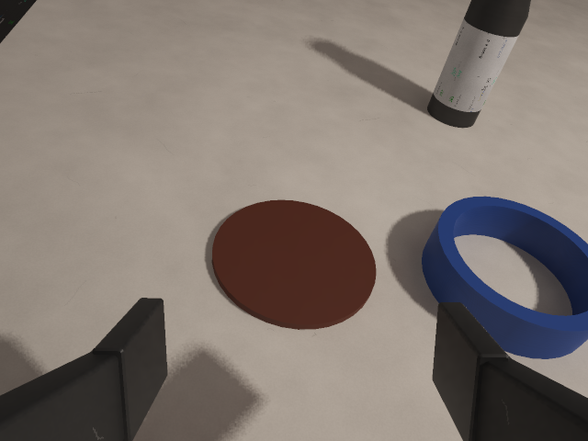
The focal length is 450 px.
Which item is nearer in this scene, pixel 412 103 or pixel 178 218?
pixel 178 218

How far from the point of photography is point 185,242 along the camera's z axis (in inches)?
9.17

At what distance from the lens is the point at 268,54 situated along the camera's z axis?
41.9 cm

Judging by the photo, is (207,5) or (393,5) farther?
(393,5)

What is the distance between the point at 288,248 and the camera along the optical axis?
237 millimetres

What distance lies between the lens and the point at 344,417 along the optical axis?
180 millimetres

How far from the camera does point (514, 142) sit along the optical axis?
0.376m

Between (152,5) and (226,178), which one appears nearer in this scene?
(226,178)

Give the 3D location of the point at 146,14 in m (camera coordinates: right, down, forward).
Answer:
(-0.143, -0.200, 0.439)

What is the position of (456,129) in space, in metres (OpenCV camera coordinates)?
(0.135, -0.076, 0.376)

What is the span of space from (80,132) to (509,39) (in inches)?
12.00

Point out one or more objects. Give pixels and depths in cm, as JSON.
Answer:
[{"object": "bottle", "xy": [477, 60], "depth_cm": 34.1}, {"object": "coaster", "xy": [293, 265], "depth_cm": 22.9}]

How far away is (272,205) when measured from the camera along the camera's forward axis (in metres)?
0.259

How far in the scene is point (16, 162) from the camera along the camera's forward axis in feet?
0.836

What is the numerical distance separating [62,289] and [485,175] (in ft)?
0.928

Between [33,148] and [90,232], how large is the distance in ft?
0.265

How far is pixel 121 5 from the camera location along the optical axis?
17.50 inches
